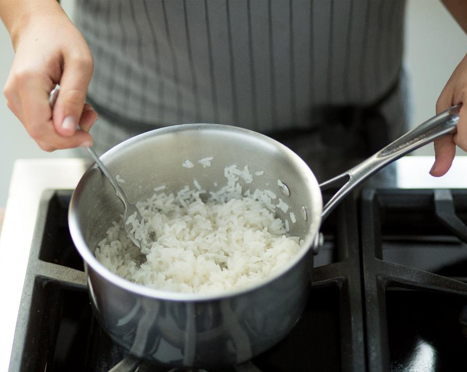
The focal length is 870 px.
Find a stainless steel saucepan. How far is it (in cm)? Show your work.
Position in the image: (225, 311)
Edges: (94, 311), (458, 108)
Size in pixels = √((458 − 94)² + (311 − 108)²) = 417 px
Real size ≈ 31.4 cm
Depth = focal length × real size / size in pixels = 870 × 31.4 / 417 = 65.5 cm
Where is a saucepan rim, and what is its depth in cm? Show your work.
Position in the image: (197, 297)
Edges: (72, 237), (322, 207)
Size in pixels = √((322 − 72)² + (237 − 207)²) = 252 px
Real size ≈ 18.3 cm
Depth = focal length × real size / size in pixels = 870 × 18.3 / 252 = 63.2 cm
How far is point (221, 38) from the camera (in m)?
0.84
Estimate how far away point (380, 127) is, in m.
0.90
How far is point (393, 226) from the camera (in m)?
0.78
